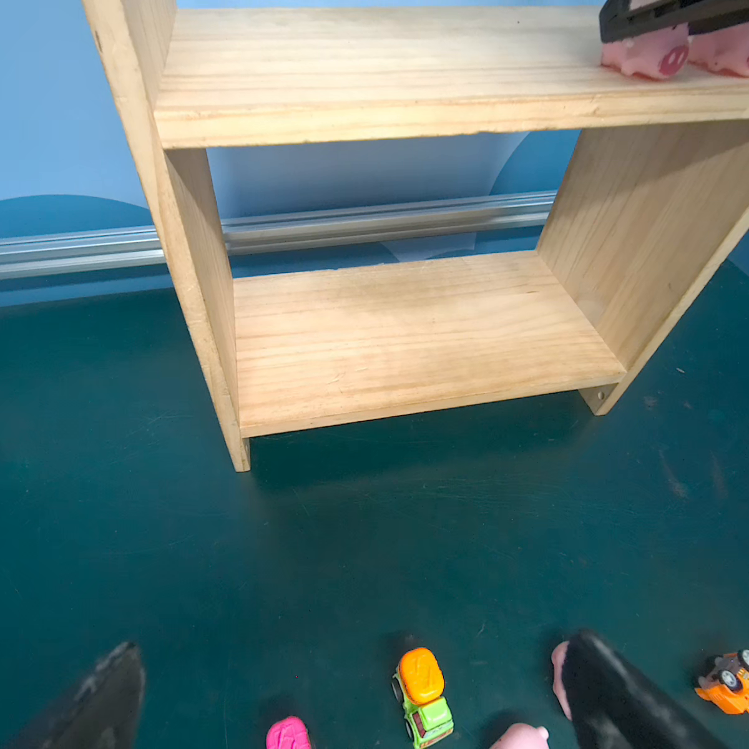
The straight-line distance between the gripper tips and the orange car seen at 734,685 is 35.9 cm.
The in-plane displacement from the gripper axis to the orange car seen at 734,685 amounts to 27.4 cm to the right and 20.1 cm down.
